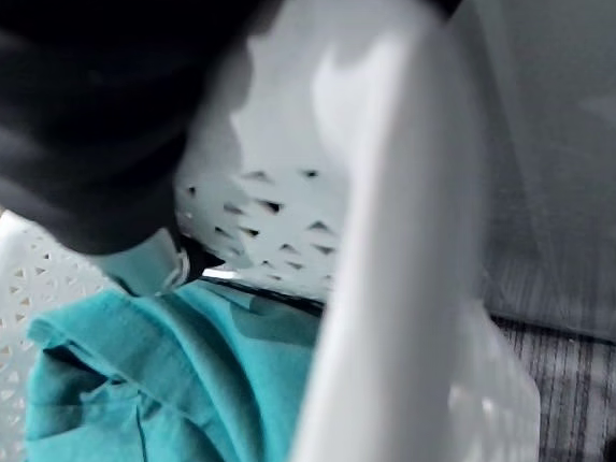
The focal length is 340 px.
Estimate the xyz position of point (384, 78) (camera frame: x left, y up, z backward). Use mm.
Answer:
(-12, 24, -55)

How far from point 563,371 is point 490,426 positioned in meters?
0.534

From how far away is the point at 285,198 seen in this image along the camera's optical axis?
0.076 m

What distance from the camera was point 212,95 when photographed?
0.219 ft

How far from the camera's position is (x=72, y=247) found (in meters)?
0.076

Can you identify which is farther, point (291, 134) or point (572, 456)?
point (572, 456)

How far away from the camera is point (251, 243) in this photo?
0.332ft

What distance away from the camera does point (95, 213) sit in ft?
0.221

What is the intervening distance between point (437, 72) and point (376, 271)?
3.4 centimetres

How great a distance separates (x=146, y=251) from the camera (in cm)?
8.5

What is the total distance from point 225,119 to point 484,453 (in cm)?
13.2

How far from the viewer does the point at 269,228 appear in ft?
0.299

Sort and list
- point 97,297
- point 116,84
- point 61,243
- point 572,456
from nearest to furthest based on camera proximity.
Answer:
point 116,84 < point 61,243 < point 97,297 < point 572,456

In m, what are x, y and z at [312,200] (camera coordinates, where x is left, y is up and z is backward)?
(-0.001, 0.007, -0.076)

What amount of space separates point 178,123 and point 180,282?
2.19 inches

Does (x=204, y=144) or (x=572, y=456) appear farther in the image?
(x=572, y=456)

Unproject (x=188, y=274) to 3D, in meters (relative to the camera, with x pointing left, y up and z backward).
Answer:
(0.038, -0.014, -0.107)

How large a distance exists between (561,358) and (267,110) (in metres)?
0.643

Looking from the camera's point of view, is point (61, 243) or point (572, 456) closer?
point (61, 243)

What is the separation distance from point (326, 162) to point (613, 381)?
2.134 ft

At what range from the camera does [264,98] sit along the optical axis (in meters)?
0.063

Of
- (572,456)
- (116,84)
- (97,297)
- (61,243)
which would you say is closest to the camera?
(116,84)

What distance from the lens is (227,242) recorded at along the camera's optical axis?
0.328 feet
